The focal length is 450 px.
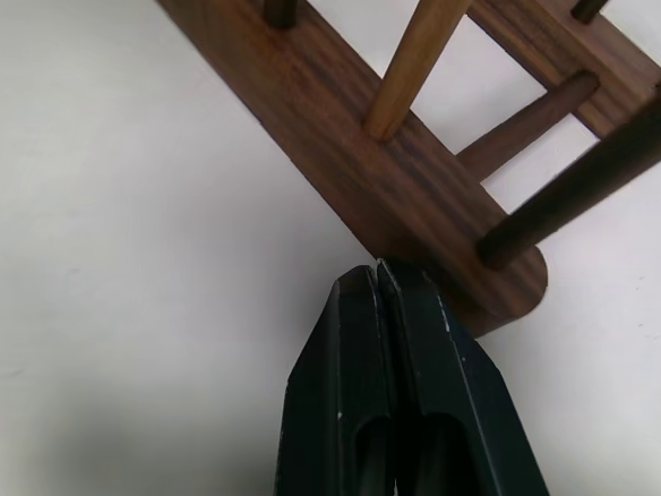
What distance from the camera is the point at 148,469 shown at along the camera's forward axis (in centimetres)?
8.2

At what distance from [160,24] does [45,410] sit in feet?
0.340

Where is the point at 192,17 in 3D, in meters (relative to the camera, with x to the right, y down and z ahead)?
(-0.037, -0.062, 0.121)

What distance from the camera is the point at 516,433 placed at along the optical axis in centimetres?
5.9

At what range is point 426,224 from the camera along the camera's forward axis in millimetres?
94

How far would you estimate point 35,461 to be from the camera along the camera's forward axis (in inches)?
3.08

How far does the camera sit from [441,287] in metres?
0.096

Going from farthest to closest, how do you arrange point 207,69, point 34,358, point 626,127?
point 207,69 → point 34,358 → point 626,127

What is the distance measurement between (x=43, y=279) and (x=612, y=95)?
7.20 inches

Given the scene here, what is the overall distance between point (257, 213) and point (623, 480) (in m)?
0.105

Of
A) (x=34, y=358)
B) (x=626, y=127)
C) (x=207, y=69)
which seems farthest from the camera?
(x=207, y=69)

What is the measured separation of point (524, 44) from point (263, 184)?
0.405 ft

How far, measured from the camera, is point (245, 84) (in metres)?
0.117

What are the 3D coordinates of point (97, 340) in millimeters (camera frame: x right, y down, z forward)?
(-46, 18, 89)

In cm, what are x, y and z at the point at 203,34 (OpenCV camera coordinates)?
(-3.5, -5.8, 12.1)

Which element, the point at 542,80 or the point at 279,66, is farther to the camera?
the point at 542,80

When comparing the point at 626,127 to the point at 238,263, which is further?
the point at 238,263

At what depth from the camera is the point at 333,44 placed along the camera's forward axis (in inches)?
4.45

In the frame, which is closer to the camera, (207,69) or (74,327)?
(74,327)

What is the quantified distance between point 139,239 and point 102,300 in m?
0.015

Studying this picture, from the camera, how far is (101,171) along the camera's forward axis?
105mm

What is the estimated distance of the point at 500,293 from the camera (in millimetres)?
91
